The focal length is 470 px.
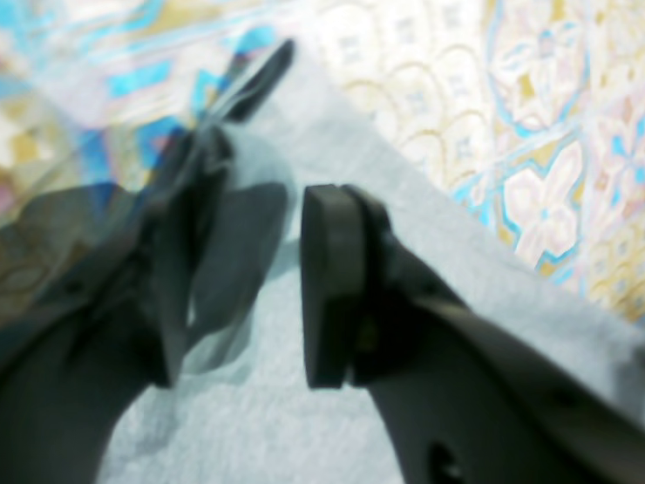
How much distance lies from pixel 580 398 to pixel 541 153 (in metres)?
0.225

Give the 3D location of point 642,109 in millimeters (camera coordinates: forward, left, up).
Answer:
(323, -199, 83)

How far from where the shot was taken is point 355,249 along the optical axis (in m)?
0.089

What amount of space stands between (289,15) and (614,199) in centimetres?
26.0

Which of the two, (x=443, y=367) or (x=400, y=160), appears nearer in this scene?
(x=443, y=367)

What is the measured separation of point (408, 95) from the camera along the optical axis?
19.6 cm

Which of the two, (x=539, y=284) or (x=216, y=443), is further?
(x=539, y=284)

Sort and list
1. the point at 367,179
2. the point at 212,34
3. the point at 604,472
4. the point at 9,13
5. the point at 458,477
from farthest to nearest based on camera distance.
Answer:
1. the point at 367,179
2. the point at 212,34
3. the point at 9,13
4. the point at 458,477
5. the point at 604,472

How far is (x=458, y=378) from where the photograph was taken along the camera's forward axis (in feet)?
0.235

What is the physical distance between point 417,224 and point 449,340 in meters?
0.142

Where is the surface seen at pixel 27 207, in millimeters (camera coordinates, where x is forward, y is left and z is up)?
(118, 79, 9)

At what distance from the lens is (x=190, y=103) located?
0.459ft

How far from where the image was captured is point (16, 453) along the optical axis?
0.057m

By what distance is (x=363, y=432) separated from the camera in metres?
0.214

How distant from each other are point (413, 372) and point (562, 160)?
0.769 ft

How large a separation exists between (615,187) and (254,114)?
26.6 cm

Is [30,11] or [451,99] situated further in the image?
[451,99]

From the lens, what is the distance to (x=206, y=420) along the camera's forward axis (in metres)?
0.165

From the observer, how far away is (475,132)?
226 mm

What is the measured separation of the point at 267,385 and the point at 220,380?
2.3 centimetres

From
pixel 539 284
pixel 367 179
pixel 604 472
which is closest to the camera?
pixel 604 472

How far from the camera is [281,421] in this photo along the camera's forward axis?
0.187 meters

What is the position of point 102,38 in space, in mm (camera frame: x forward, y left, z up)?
(122, 60, 55)
